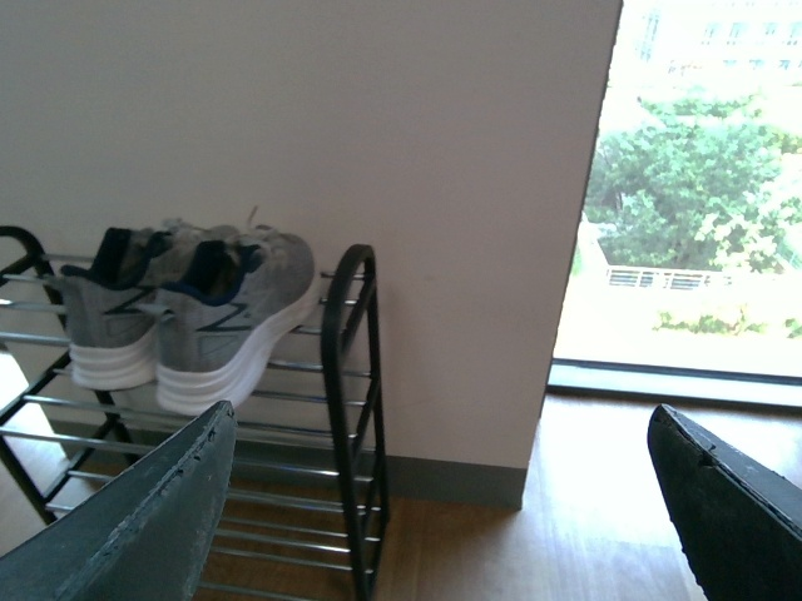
how far forward must the claw go to be level with the shoes located at (188,314)
A) 2313 millimetres B) 239 millimetres C) 1085 millimetres D) 509 millimetres
Answer:
B
For alignment with the shoes located at (188,314), would you move the gripper left or right?
A) left B) right
Answer:
A
